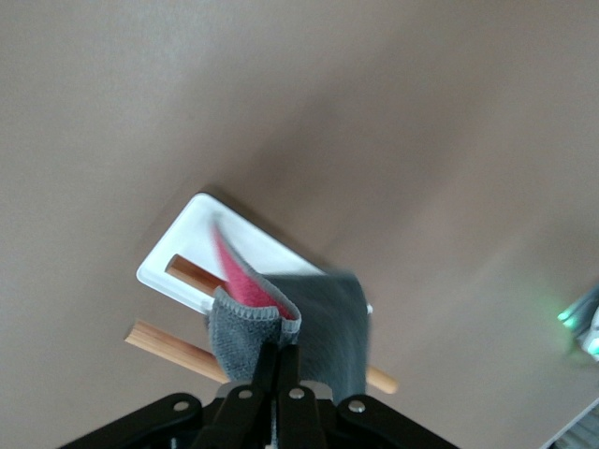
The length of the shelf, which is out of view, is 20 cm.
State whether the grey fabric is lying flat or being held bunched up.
Held bunched up
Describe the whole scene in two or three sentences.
A black gripper reaches in from the bottom edge and holds a grey, partly pink cloth over a white tray and light wooden pieces. The surface around them is a plain beige-brown with soft shadows. At the right edge, a partly visible device gives off a green glow.
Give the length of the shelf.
20 cm
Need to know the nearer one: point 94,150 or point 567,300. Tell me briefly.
Point 94,150 and point 567,300 differ in depth, and the closer of them is point 94,150.
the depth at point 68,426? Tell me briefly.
Point 68,426 appears at a camera distance of 39.5 centimetres.
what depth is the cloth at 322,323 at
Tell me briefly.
Looking through the camera, the cloth at 322,323 is about 19.2 centimetres away.
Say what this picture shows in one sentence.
A black gripper holds a grey cloth with a pink patch above a white tray and some wooden sticks on a plain beige-brown surface.
